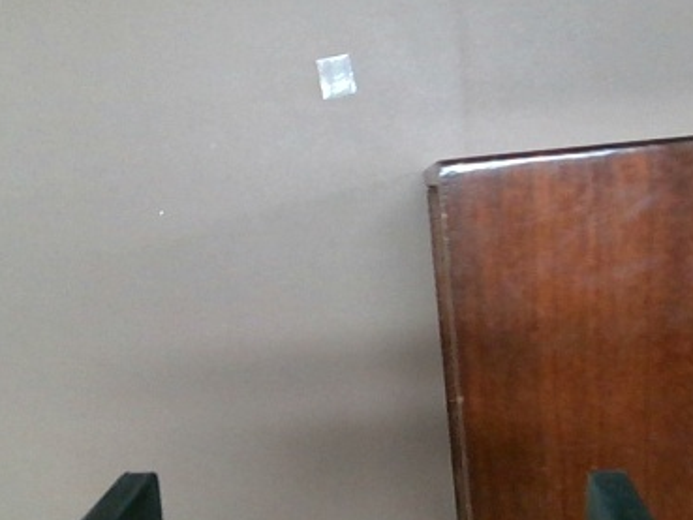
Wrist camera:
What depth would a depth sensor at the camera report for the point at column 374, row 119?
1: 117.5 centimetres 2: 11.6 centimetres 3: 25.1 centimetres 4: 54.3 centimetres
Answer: 4
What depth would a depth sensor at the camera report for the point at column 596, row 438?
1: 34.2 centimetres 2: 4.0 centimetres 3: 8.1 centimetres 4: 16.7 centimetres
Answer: 1
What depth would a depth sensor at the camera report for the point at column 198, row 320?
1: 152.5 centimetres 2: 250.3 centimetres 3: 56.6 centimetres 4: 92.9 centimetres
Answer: 3
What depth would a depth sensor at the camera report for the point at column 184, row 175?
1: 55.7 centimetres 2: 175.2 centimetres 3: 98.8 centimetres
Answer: 1
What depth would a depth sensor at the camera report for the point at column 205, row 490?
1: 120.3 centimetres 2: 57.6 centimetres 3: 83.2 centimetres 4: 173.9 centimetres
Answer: 2
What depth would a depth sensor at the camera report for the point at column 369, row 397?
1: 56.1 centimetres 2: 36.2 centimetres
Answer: 1
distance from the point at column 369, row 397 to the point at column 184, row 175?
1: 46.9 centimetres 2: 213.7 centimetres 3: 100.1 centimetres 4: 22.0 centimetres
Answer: 4
